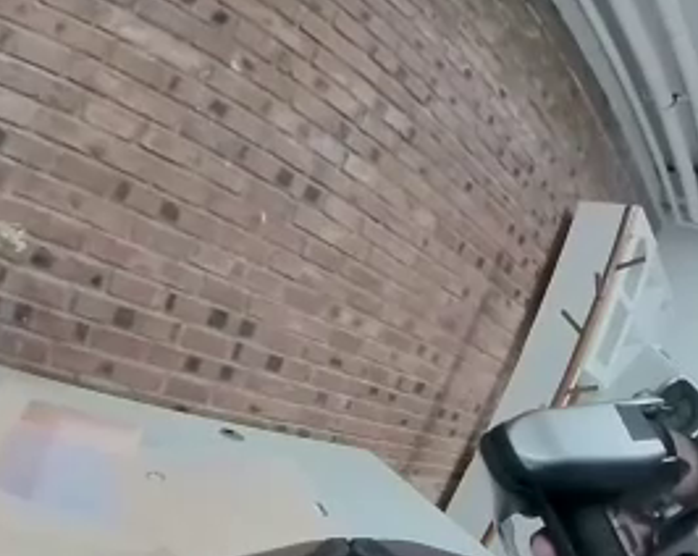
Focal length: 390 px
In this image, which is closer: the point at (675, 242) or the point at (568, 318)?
point at (568, 318)
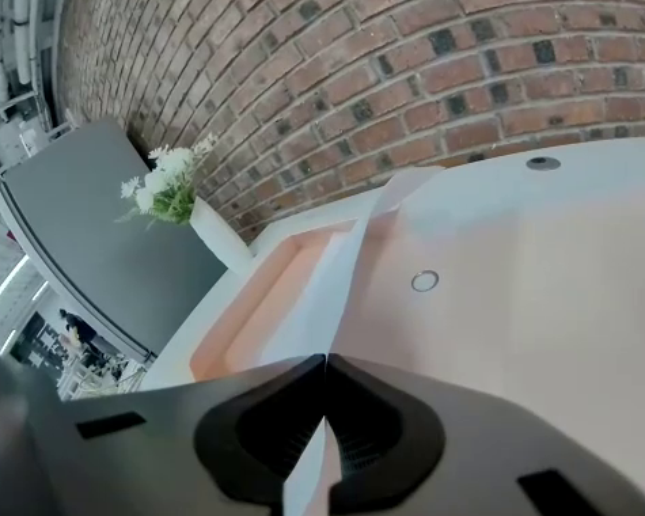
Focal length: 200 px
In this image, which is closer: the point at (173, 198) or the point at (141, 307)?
point at (173, 198)
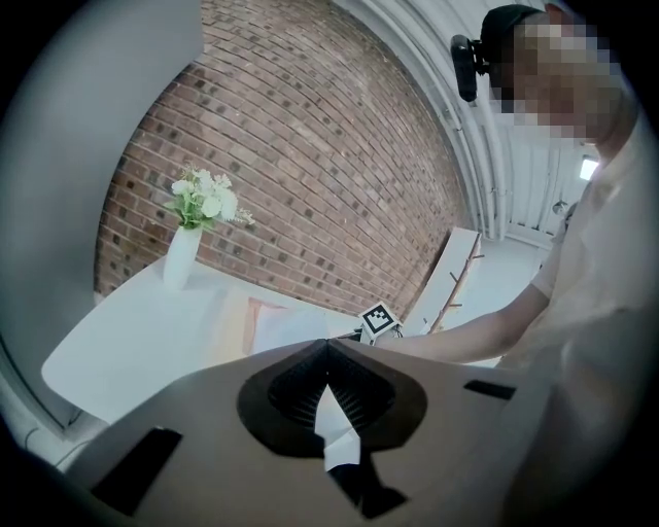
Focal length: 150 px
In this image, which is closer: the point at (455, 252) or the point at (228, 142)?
point at (228, 142)
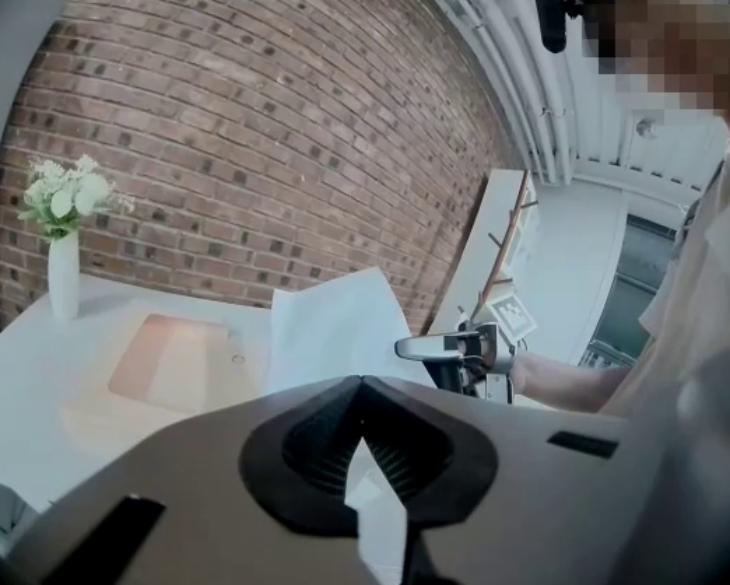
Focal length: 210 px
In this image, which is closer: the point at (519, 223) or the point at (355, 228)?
point at (355, 228)
